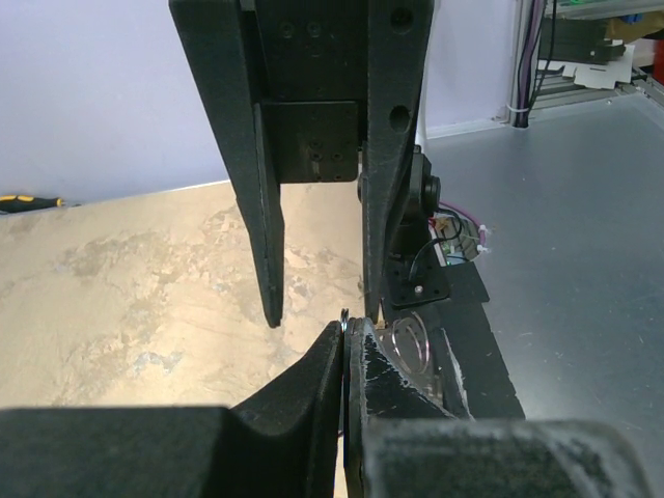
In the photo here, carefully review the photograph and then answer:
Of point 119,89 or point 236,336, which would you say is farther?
point 119,89

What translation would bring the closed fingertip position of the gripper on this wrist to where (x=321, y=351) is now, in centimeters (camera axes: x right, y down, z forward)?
(-0.9, 0.0, -3.5)

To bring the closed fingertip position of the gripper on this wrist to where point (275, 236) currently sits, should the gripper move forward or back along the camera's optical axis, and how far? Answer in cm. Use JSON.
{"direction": "forward", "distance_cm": 2.9}

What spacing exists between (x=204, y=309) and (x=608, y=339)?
0.468 metres

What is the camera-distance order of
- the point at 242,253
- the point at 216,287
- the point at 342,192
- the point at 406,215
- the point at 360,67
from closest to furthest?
the point at 360,67, the point at 406,215, the point at 216,287, the point at 242,253, the point at 342,192

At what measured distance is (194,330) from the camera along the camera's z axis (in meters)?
0.553

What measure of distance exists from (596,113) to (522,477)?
895 millimetres

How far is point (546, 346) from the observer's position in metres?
0.448

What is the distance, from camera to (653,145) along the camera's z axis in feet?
2.169

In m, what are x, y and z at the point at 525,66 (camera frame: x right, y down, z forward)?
(0.313, -0.294, 0.693)

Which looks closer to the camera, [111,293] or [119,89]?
[111,293]

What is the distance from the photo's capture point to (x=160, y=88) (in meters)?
0.727

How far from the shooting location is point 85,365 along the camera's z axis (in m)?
0.543

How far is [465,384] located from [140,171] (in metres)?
0.673

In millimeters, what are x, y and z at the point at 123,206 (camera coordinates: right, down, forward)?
(-343, -69, 775)

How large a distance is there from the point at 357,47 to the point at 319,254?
1.488ft

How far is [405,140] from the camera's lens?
0.163 m

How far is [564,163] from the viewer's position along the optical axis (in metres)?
0.662

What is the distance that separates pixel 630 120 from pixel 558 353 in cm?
51.5

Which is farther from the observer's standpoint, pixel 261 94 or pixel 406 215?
pixel 406 215

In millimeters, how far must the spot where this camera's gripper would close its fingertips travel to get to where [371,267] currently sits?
31

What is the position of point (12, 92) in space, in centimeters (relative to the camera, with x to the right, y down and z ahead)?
(-48.2, -23.7, 72.4)

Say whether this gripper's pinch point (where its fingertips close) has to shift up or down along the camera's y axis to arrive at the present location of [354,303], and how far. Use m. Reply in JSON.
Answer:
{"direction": "down", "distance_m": 0.040}

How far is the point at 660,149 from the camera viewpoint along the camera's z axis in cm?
64.9

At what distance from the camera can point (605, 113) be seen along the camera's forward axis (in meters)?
0.749

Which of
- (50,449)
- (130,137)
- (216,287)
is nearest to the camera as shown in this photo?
(50,449)

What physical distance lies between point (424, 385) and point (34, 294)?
54.9 centimetres
